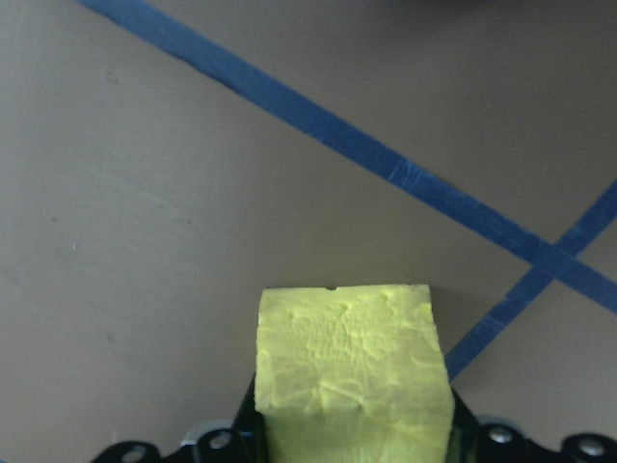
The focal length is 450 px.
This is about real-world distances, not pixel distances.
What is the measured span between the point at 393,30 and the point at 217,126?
0.061m

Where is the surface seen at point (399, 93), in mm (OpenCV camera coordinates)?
(26, -41, 134)

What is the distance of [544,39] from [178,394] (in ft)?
0.624

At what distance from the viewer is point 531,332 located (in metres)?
0.169

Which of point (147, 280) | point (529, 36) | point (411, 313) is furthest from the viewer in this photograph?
point (147, 280)

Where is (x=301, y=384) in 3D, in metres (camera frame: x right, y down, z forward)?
(-0.004, 0.044, 0.125)

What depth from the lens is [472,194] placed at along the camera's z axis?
0.481 feet

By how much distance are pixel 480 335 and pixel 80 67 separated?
16.7cm

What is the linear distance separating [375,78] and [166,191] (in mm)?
79

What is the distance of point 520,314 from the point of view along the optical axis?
166 mm

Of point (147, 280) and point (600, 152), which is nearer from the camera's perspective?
point (600, 152)

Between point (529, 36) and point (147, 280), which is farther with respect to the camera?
point (147, 280)

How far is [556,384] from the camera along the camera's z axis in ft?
0.587

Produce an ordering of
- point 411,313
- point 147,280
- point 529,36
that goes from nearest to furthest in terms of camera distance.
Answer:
point 529,36, point 411,313, point 147,280

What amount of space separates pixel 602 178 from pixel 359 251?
81mm

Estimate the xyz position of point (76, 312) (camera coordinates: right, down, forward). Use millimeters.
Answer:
(-96, 34, 179)

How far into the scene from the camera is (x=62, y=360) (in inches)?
7.54

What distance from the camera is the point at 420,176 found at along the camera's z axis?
5.72 inches

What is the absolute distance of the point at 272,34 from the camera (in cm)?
13.0

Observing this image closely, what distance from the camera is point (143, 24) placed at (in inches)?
5.15

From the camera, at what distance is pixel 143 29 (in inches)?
5.17

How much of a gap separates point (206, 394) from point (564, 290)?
0.150 m

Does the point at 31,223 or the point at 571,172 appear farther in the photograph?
the point at 31,223
